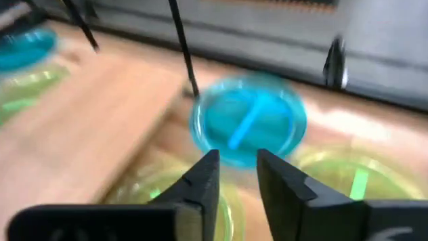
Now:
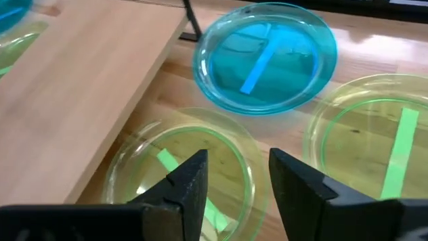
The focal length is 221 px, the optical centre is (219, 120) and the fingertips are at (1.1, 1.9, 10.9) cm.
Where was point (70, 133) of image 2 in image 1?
[78, 169]
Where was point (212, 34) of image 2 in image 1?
[208, 96]
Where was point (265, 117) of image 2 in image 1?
[246, 170]
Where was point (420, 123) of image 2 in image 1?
[368, 185]
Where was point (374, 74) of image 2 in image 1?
[334, 143]
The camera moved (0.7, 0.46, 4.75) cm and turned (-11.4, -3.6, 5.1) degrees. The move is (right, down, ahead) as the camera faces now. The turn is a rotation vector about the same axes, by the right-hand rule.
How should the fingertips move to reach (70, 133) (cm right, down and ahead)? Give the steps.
In image 1: (78, 169)
Lens distortion: small
With the camera's turn undone = (78, 169) rotated by (11.4, 3.6, -5.1) degrees = (103, 134)
Parallax in x = 103 - 70 = 33 px
Pixels from centre = 103 - 219 = -116 px
Depth = (focal length * move right - pixels from centre * move ahead) / parallax = (221 * 0.7 - (-116) * 4.75) / 33 = (154.7 - (-551)) / 33 = 705.7 / 33 = 21.4 cm
Right of the camera = (x - centre x) * depth / focal length = (70 - 219) * 21.4 / 221 = -14.4 cm
Down from the camera = (y - centre y) * depth / focal length = (133 - 120) * 21.4 / 221 = 1.3 cm
From the fingertips = (right, down, depth) - fingertips = (-14.4, 1.3, 21.4) - (1.1, 1.9, 10.9) = (-15.5, -0.6, 10.5) cm
Between the fingers? no
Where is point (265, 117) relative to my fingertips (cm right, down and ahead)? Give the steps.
In image 1: (246, 170)
Lens distortion: small
With the camera's turn undone = (246, 170) rotated by (11.4, 3.6, -5.1) degrees = (262, 122)
Parallax in y = 122 - 117 = 5 px, too small to triangulate
Estimated depth ~ 22.5 cm
Right of the camera = (x - centre x) * depth / focal length = (265 - 219) * 22.5 / 221 = 4.7 cm
Down from the camera = (y - centre y) * depth / focal length = (117 - 120) * 22.5 / 221 = -0.3 cm
From the fingertips = (right, down, depth) - fingertips = (4.7, -0.3, 22.5) - (1.1, 1.9, 10.9) = (3.6, -2.2, 11.6) cm
Between the fingers? no
